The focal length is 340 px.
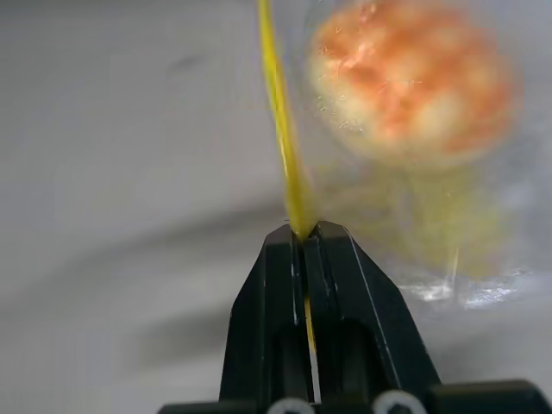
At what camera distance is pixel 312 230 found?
0.297ft

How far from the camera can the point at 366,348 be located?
0.202ft

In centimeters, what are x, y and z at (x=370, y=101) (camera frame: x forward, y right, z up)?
(15.2, 4.4, 4.7)

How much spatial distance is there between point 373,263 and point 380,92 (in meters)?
0.107

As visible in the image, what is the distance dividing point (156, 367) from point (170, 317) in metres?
0.016

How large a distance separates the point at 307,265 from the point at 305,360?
0.065 feet

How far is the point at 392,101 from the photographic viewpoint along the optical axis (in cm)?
15.5

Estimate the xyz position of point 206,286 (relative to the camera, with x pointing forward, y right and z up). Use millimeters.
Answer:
(120, -23, -28)

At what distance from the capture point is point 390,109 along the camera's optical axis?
0.507 feet

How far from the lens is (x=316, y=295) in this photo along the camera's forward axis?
0.069 m

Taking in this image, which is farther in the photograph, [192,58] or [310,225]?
[192,58]

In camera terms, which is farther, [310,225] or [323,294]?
[310,225]

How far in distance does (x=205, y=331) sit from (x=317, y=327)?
61 millimetres

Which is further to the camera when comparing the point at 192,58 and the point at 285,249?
the point at 192,58

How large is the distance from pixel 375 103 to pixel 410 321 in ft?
0.374

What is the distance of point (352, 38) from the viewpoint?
0.158 meters

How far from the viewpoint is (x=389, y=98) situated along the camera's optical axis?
0.155 m

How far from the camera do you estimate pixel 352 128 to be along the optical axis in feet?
0.460

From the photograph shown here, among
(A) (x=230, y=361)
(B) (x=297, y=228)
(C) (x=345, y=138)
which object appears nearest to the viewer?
(A) (x=230, y=361)

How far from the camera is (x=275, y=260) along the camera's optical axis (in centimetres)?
7.5

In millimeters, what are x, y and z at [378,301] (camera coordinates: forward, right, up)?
(65, 20, -18)

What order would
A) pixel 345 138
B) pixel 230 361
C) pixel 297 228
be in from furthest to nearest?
pixel 345 138 > pixel 297 228 > pixel 230 361
